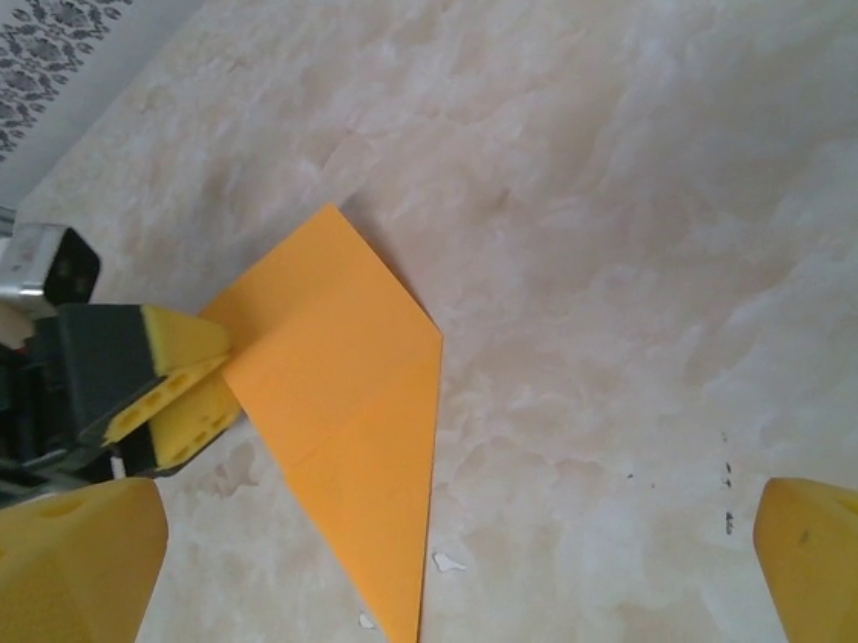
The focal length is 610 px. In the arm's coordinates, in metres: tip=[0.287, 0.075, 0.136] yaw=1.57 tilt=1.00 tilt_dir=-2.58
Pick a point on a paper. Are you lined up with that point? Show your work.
Paper: pixel (343, 398)
Spot straight below the gripper: (720, 500)
Error right in the image ≈ -0.158 m
Error up in the image ≈ 0.045 m
Image right, in the arm's axes = (cos(yaw), sin(yaw)) = (cos(1.57), sin(1.57)) = (0.001, 1.000)
Image up, in the arm's axes = (-sin(yaw), cos(yaw)) = (-1.000, 0.001)
Move = error right × image right + error up × image up = -0.158 × (0.001, 1.000) + 0.045 × (-1.000, 0.001) = (-0.045, -0.158) m
Goal = tip + move = (0.287, 0.075) + (-0.045, -0.158) = (0.242, -0.083) m
Distance to move = √((-0.045)² + (-0.158)²) = 0.164 m
Lined up (within 0.02 m)? 0.164 ≥ 0.02, so no
